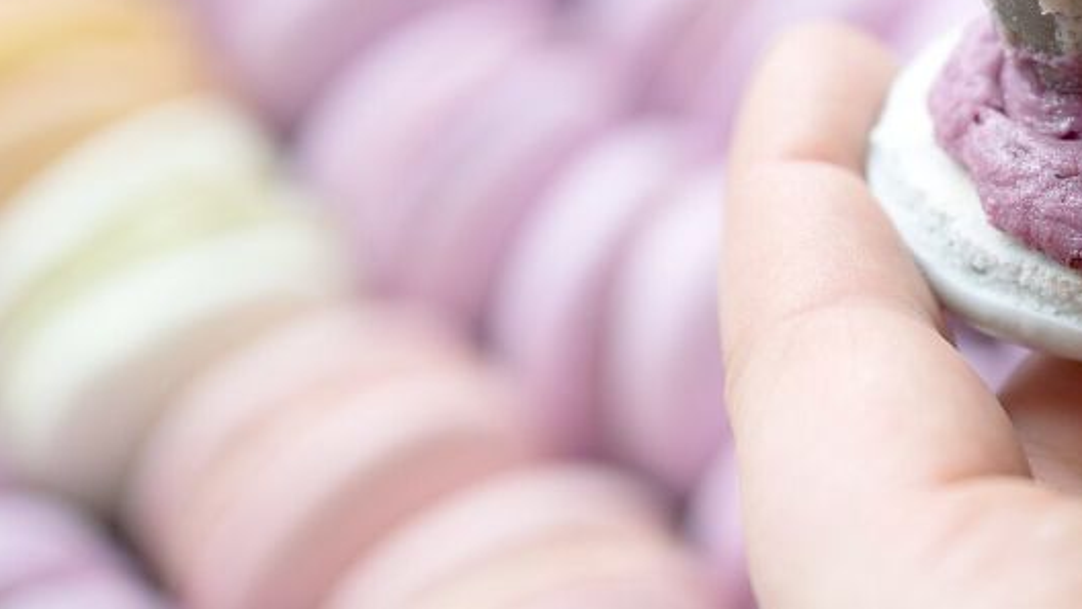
the pink macaron at <533, 548> depth (from camera) (centimeters):
34.4
the spot at pixel <669, 95> depth (from camera) (centimeters):
41.3
farther target (the spot at pixel <613, 50>, the spot at pixel <865, 351>):
spot at pixel <613, 50>
the spot at pixel <187, 370> depth (centimeters):
37.4
the spot at pixel <865, 351> distance from the pink macaron at <533, 548> (centimeters):
10.5
